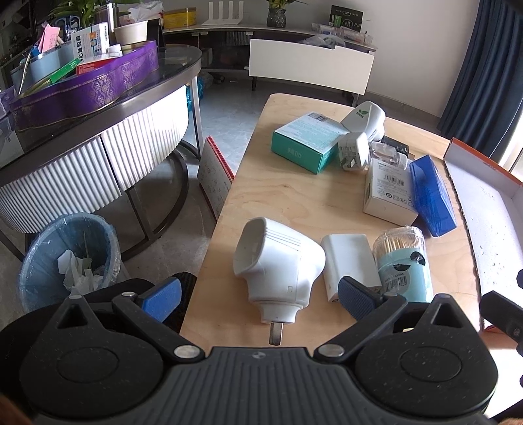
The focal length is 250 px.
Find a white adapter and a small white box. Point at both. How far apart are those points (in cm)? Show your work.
White adapter: pixel (278, 262), depth ≈ 14.0 cm
Small white box: pixel (387, 199), depth ≈ 21.0 cm
Gap across the image ≈ 12.0 cm
Depth gap = 21.0 - 14.0 = 7.0 cm
Distance = √(gap across the image² + depth gap²) = √(12.0² + 7.0²) = 13.9 cm
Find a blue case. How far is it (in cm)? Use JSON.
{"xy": [433, 204], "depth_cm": 19.5}
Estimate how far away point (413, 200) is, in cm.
21.3
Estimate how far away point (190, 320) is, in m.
0.156
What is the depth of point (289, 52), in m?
0.917
